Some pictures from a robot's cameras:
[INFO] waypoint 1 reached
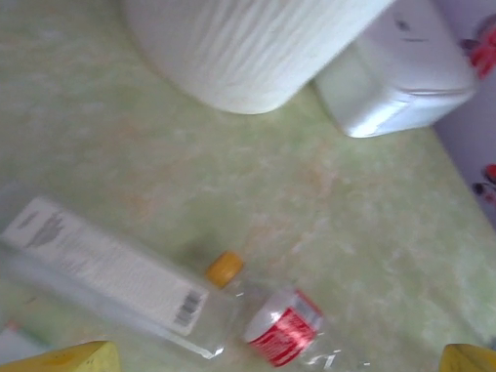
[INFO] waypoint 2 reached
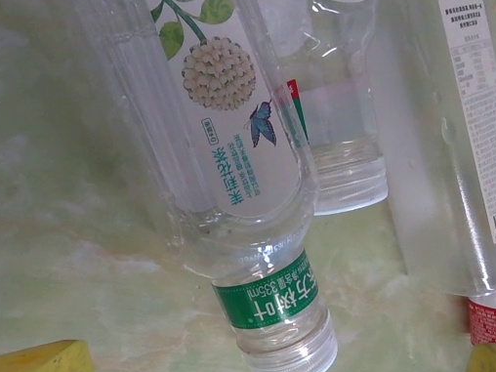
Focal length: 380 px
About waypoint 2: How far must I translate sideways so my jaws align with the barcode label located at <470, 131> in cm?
8.8 cm right
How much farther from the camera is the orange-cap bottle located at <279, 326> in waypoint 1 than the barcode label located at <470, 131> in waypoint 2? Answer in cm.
11.3 cm
